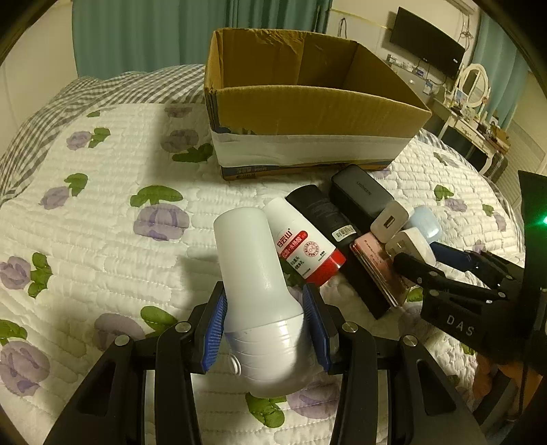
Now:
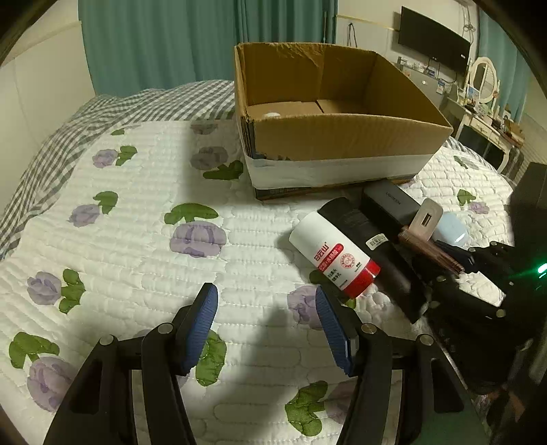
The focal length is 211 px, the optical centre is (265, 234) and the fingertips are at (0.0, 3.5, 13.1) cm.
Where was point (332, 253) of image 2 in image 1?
[296, 240]
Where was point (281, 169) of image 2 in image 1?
[246, 144]
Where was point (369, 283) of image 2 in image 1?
[333, 273]
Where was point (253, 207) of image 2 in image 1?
[219, 190]
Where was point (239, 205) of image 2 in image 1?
[204, 188]
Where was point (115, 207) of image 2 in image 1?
[84, 190]
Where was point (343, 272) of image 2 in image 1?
[306, 260]
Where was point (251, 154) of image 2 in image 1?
[215, 129]
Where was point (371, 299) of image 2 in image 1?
[336, 290]
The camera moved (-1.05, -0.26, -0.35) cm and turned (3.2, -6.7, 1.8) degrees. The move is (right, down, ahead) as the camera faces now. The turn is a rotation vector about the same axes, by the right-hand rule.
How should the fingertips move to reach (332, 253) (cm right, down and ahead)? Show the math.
In image 1: (296, 240)
Lens distortion: too large to triangulate
Depth by eye ≈ 15.3 cm
Right of the camera ≈ 5.1 cm
Down from the camera ≈ 1.4 cm
Offset = (right, down, depth) − fingertips = (5.1, 1.4, 15.3) − (0.0, 3.5, 13.1) = (5.1, -2.1, 2.2) cm
Would the fingertips close on that exact spot? no
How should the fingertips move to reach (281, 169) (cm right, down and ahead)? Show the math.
In image 1: (246, 144)
Lens distortion: too large to triangulate
Depth by eye ≈ 16.8 cm
Right of the camera = (x − centre x) × depth ÷ focal length = (281 − 265) × 16.8 ÷ 211 = 1.3 cm
Down from the camera = (y − centre y) × depth ÷ focal length = (169 − 234) × 16.8 ÷ 211 = -5.2 cm
Offset = (right, down, depth) − fingertips = (1.3, -5.2, 16.8) − (0.0, 3.5, 13.1) = (1.3, -8.7, 3.7) cm
Would the fingertips close on that exact spot? no
